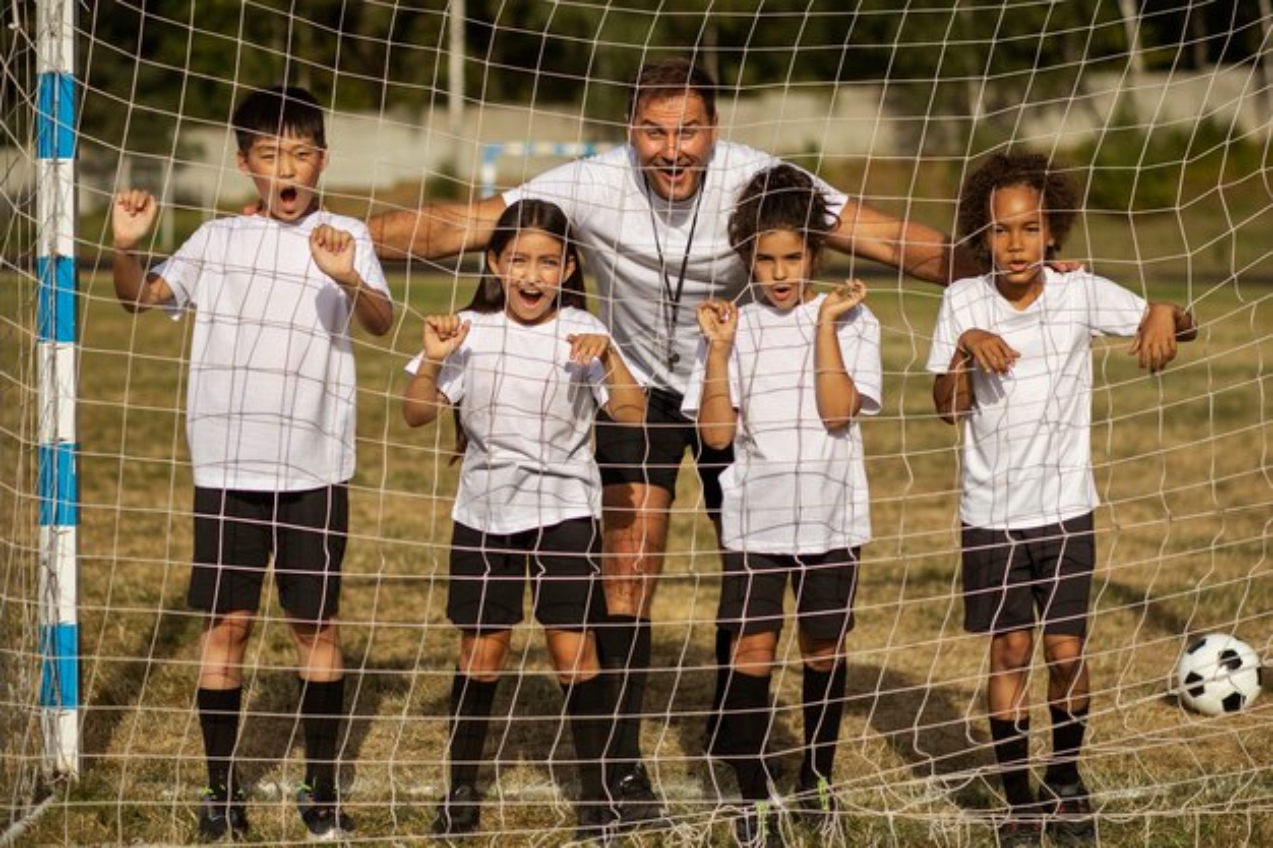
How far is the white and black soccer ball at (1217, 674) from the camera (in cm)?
544.5
